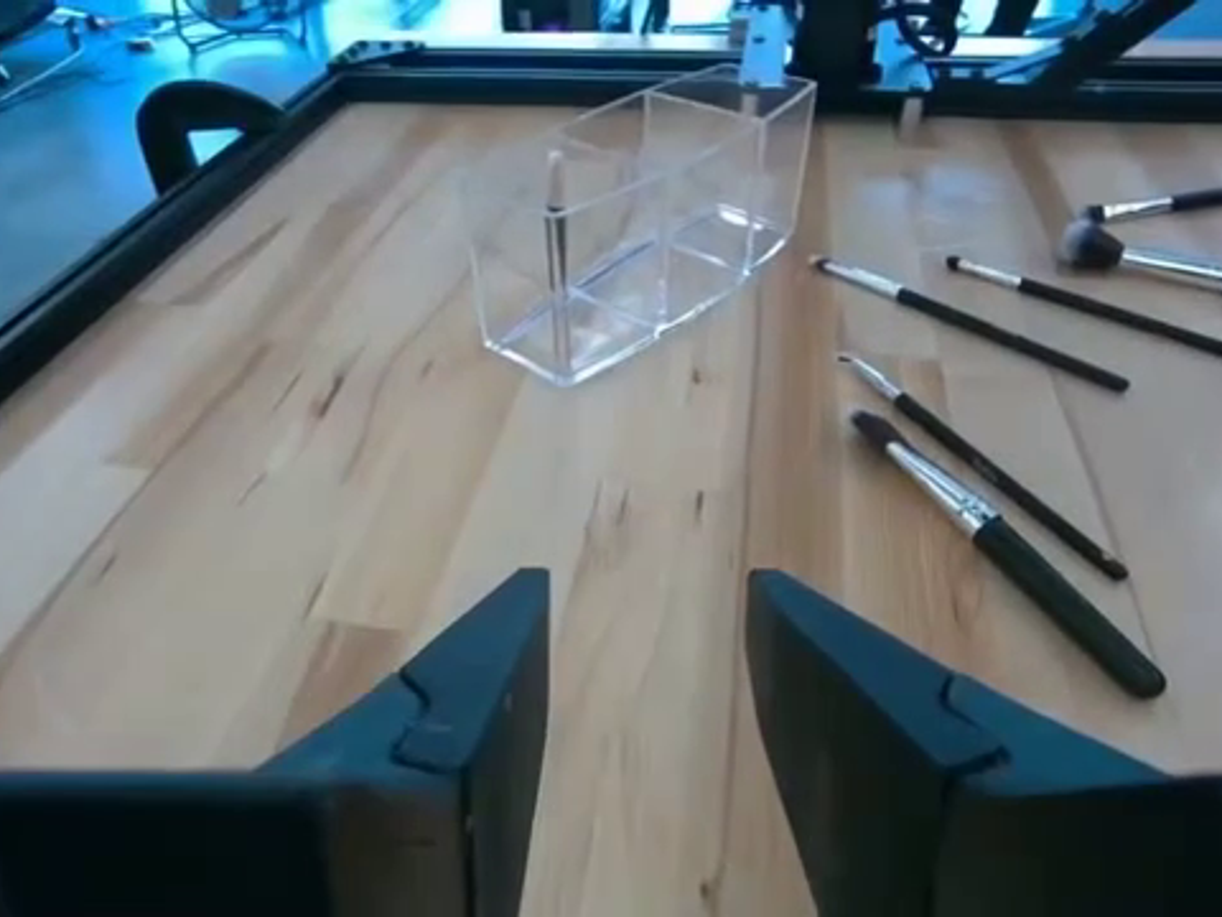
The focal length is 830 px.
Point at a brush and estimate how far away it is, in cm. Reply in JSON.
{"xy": [1085, 625], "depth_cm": 24.6}
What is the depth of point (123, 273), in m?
0.433
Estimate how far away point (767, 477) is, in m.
0.308
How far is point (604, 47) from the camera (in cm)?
66.2
